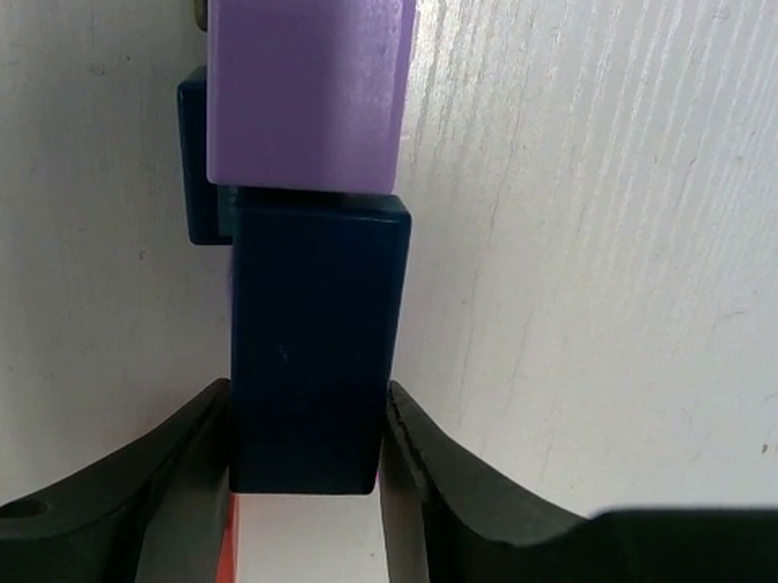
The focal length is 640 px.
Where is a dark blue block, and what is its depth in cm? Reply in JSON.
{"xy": [317, 257], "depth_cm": 10.8}
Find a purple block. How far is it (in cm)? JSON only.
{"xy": [306, 60], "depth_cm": 9.4}
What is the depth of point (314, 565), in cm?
20.0
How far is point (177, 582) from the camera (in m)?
0.09
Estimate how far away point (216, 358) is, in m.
0.16
